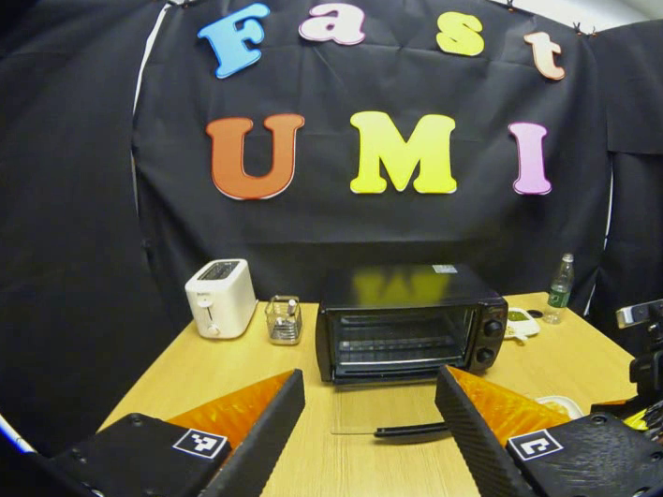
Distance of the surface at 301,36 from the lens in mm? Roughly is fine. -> Along the camera's viewing axis, the surface at 301,36 is 736 mm out.
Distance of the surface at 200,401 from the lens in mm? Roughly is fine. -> Along the camera's viewing axis, the surface at 200,401 is 441 mm out.
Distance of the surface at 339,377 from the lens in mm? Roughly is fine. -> Along the camera's viewing axis, the surface at 339,377 is 487 mm out.
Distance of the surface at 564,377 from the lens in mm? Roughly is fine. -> Along the camera's viewing axis, the surface at 564,377 is 402 mm out.
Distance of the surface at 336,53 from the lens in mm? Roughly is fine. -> Along the camera's viewing axis, the surface at 336,53 is 761 mm out.
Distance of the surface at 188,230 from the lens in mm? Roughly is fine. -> Along the camera's viewing axis, the surface at 188,230 is 871 mm out.
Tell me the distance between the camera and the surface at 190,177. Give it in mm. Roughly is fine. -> The surface at 190,177 has a depth from the camera of 835 mm.
